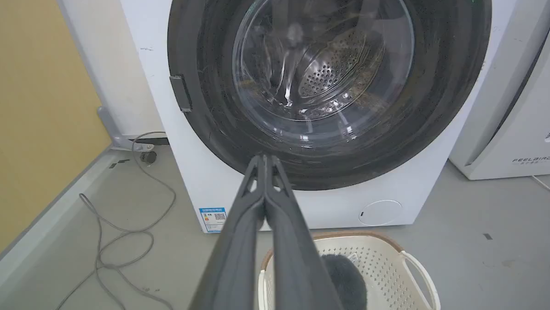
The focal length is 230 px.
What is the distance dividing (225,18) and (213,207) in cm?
43.5

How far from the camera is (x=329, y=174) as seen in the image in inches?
18.37

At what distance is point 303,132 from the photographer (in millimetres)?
483

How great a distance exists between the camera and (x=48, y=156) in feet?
2.325

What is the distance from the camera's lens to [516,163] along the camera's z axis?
0.726 m

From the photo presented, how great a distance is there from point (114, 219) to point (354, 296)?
780 mm

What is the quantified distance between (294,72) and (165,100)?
0.247 m

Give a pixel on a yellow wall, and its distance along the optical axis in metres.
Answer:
(23,103), 0.625 metres

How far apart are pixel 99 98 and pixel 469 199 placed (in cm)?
145.0

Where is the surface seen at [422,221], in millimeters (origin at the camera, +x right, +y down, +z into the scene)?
(447, 201, 685)

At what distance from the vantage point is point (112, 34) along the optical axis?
78.9cm

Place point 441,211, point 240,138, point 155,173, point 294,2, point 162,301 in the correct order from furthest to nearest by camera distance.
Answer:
point 155,173 > point 441,211 > point 162,301 > point 240,138 > point 294,2

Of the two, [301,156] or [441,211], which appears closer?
[301,156]

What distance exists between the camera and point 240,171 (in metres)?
0.467

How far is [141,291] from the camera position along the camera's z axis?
0.565 m

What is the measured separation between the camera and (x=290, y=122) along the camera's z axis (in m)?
0.477

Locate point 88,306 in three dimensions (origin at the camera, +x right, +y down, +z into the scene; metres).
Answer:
(-0.472, 0.383, 0.537)

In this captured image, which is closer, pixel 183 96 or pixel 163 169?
pixel 183 96
